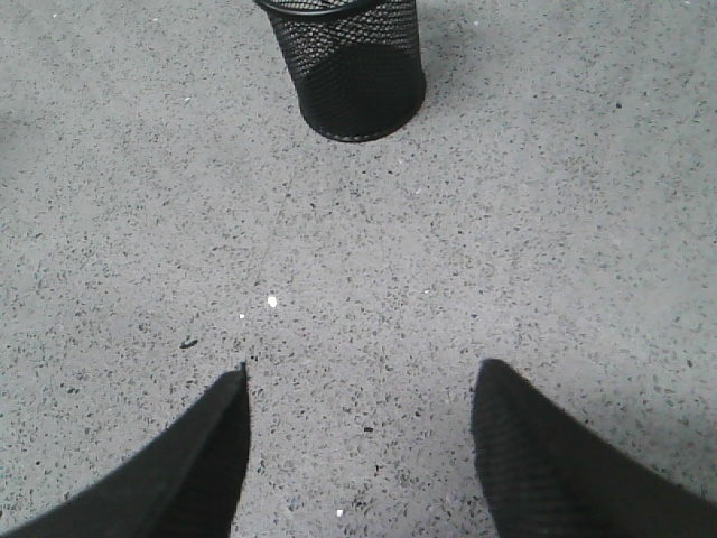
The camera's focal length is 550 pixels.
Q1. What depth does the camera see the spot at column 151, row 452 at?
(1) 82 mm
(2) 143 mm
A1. (1) 82 mm

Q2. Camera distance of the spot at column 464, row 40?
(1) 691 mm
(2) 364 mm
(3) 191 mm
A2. (2) 364 mm

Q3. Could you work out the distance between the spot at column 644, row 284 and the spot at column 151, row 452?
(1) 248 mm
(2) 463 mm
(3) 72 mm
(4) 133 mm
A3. (1) 248 mm

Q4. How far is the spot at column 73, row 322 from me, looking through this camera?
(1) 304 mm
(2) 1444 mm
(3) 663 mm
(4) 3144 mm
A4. (1) 304 mm

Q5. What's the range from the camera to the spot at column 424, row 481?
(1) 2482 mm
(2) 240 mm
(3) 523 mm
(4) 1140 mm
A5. (2) 240 mm

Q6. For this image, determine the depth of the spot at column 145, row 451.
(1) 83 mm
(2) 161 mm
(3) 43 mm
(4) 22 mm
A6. (1) 83 mm

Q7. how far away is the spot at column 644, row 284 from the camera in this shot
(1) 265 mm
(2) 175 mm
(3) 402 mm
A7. (1) 265 mm

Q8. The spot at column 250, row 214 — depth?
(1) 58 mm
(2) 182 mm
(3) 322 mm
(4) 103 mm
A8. (3) 322 mm

